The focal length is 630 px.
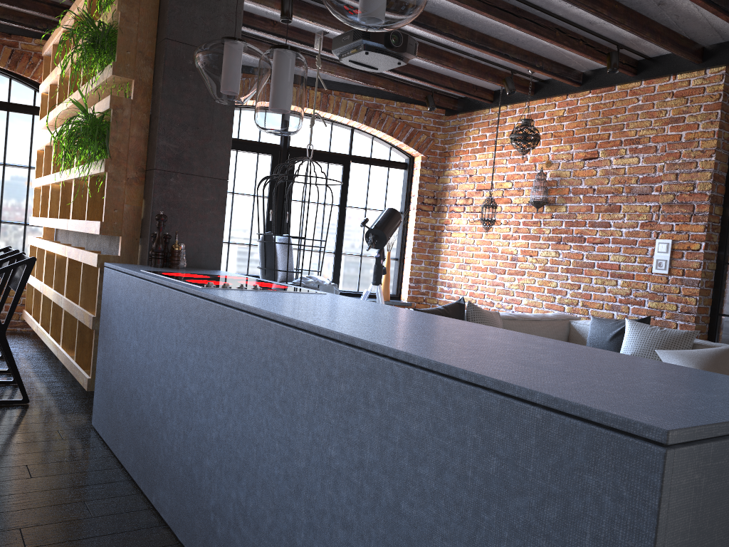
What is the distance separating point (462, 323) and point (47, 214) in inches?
178

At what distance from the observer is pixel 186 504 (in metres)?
2.05

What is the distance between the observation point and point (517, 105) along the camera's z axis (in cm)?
604

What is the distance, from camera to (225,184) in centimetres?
350

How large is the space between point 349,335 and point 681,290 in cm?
406

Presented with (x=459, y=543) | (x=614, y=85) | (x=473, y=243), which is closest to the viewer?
(x=459, y=543)

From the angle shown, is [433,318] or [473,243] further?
[473,243]

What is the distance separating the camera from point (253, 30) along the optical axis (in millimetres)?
4777

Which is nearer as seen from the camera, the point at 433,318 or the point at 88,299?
the point at 433,318

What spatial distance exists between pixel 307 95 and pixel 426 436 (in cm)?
575

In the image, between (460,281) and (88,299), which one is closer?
(88,299)

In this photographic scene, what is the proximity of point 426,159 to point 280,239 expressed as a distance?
236cm

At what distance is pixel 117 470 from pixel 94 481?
0.48 ft

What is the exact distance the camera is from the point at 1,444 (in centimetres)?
285

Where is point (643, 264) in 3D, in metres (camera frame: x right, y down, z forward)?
(2.16, -0.10, 4.89)

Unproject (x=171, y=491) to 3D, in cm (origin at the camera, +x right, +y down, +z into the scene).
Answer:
(-67, 74, 217)

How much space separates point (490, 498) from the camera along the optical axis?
98 cm

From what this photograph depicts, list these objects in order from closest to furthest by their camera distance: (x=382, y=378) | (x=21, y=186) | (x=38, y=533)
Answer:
(x=382, y=378) → (x=38, y=533) → (x=21, y=186)

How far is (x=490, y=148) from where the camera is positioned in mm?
6294

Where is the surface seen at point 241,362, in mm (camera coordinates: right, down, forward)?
(-342, 236, 1760)

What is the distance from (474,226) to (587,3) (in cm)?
288

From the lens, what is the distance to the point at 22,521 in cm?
214

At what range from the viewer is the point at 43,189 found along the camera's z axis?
205 inches
